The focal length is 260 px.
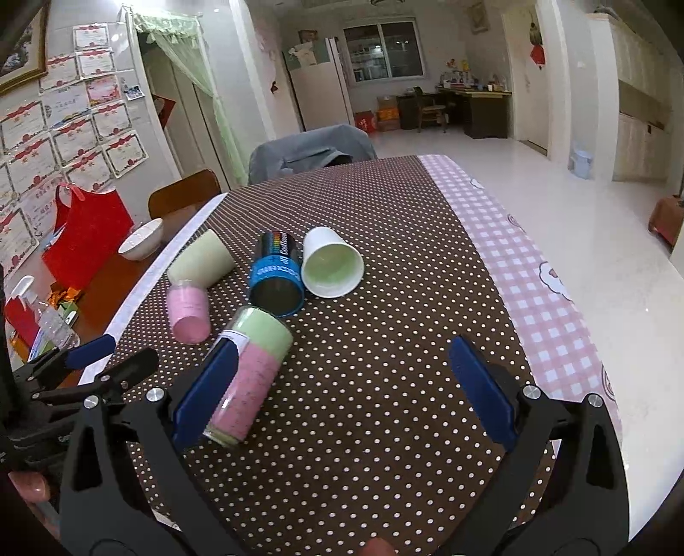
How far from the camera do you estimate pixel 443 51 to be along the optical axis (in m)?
3.391

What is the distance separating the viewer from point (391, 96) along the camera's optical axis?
13.275ft

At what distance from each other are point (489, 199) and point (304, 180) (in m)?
0.474

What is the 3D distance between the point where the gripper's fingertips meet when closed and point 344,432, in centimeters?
12.3

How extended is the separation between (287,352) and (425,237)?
0.257m

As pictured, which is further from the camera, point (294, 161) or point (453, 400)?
point (294, 161)

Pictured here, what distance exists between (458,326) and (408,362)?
0.066 m

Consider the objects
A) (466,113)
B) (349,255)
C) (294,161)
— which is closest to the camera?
(349,255)

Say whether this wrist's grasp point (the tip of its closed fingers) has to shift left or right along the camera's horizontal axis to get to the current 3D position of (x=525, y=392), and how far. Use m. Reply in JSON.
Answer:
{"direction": "right", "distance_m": 0.057}

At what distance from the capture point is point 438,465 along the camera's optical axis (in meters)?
0.150

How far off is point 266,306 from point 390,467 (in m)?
0.219

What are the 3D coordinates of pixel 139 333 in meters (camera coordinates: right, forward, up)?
(-0.347, 0.339, -0.118)

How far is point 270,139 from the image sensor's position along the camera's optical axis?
2.156 m

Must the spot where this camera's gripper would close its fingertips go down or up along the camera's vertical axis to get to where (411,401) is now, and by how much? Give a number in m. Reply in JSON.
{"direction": "down", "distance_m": 0.082}

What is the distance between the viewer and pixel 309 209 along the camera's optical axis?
0.540 meters

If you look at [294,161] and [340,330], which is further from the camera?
[294,161]

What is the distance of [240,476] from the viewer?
16.5cm

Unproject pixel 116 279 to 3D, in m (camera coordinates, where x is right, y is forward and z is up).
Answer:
(-0.627, 0.528, -0.043)

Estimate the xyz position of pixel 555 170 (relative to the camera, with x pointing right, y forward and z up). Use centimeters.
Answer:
(235.4, 207.9, 104.5)

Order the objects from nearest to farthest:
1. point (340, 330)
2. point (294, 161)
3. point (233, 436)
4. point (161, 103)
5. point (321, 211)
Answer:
point (233, 436) → point (340, 330) → point (321, 211) → point (294, 161) → point (161, 103)

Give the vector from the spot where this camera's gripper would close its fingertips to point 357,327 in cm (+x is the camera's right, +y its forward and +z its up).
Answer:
(1.4, 15.2, -3.2)

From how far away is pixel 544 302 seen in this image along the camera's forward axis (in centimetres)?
23.8

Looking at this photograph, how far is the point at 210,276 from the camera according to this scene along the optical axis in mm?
375

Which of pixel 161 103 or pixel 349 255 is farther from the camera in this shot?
pixel 161 103

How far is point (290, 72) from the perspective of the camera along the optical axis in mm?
2953

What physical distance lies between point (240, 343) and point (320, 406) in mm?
93

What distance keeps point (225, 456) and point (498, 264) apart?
0.380 metres
